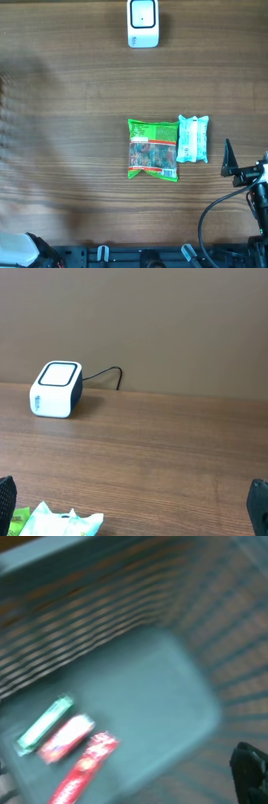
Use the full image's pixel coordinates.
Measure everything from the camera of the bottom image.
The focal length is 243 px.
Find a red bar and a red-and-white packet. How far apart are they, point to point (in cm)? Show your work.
Red bar: pixel (89, 765), depth: about 37.3 cm
Red-and-white packet: pixel (66, 737), depth: about 34.1 cm
Difference across the image: about 5.9 cm
Depth difference = 37.3 - 34.1 = 3.2 cm
Total distance = sqrt(difference across the image^2 + depth difference^2) = sqrt(5.9^2 + 3.2^2) = 6.7 cm
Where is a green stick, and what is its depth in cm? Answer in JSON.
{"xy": [43, 724], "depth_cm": 36.3}
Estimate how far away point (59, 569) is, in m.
0.223
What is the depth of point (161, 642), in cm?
44.7
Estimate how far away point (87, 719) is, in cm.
40.2
